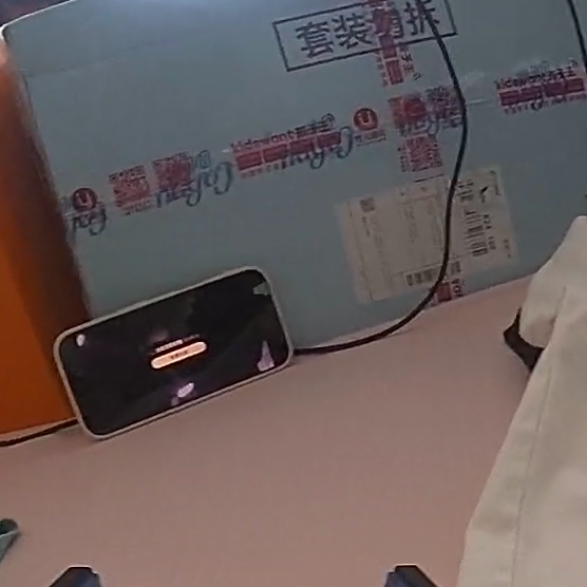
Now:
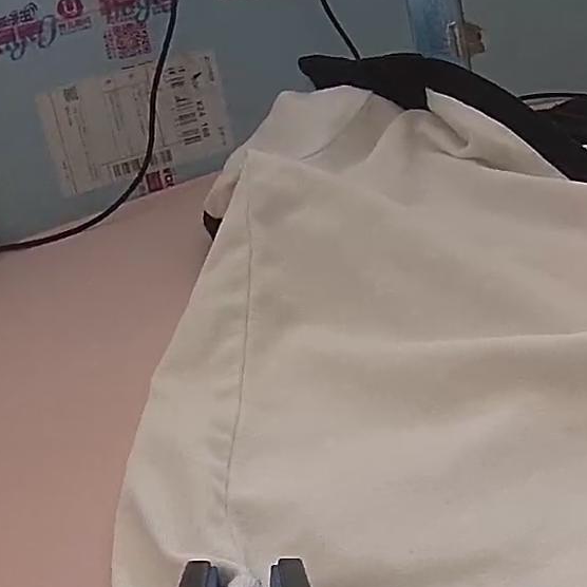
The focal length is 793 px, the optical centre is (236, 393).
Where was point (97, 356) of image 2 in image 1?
[439, 477]
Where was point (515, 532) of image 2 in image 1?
out of view
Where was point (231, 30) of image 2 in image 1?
[514, 145]
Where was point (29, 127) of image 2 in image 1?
[328, 235]
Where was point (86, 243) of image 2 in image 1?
[388, 353]
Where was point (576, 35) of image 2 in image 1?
out of view
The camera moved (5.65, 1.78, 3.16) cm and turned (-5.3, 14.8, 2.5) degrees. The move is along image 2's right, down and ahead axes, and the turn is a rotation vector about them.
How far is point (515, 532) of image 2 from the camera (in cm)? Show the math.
Match in image 1: out of view, so can't triangulate
Depth ≈ 16.3 cm
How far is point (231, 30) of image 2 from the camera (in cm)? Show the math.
Match in image 1: (514, 145)
Lens distortion: too large to triangulate
Depth ≈ 51.5 cm
